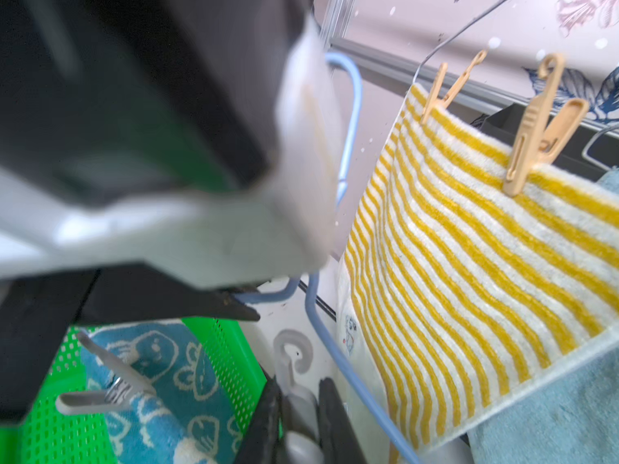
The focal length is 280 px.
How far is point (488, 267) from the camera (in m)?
0.196
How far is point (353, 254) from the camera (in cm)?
43.6
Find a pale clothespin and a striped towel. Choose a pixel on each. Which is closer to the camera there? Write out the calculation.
Pale clothespin: at (539, 143), depth ≈ 16.8 cm
Striped towel: at (490, 286), depth ≈ 19.5 cm
Comparison: 16.8 < 19.5
Closer: pale clothespin
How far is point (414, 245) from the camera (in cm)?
27.1
